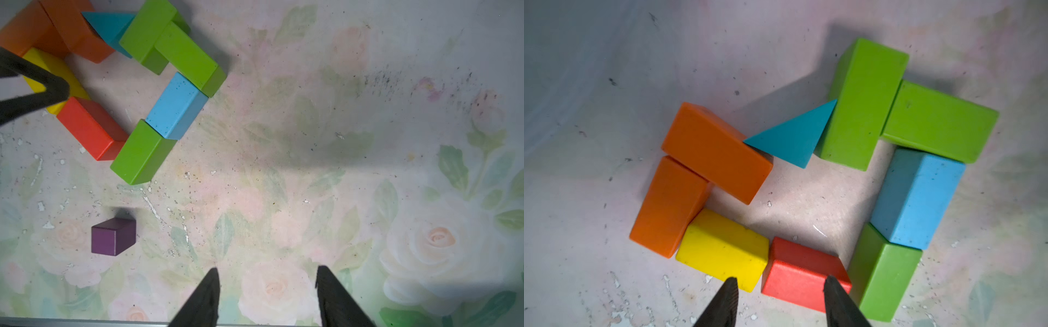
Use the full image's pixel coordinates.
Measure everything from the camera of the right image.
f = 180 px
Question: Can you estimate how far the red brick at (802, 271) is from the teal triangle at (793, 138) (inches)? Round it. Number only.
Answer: 3

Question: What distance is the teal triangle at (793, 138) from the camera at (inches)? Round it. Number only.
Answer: 4

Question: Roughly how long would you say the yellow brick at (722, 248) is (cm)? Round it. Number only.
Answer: 6

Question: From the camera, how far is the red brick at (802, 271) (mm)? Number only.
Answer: 129

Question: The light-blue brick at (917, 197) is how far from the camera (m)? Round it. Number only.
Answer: 0.11

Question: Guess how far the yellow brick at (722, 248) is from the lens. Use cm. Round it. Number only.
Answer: 12

